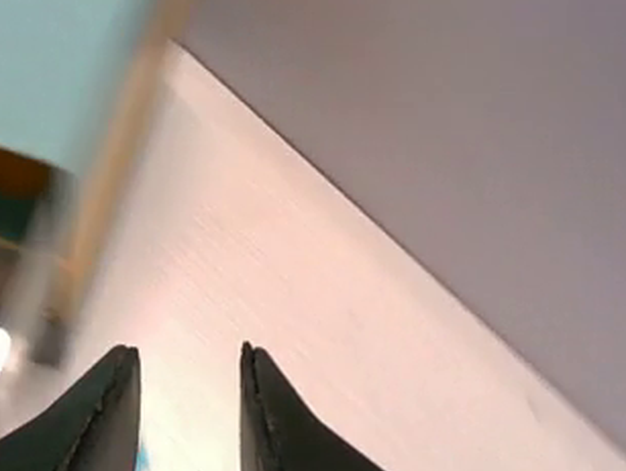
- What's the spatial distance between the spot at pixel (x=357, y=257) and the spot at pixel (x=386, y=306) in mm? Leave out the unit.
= 39
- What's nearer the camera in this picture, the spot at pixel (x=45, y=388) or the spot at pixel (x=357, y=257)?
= spot at pixel (x=45, y=388)
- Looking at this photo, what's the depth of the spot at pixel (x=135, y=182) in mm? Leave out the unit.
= 536
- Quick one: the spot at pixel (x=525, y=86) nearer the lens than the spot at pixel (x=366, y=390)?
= Yes.
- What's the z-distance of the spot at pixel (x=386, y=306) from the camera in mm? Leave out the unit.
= 549
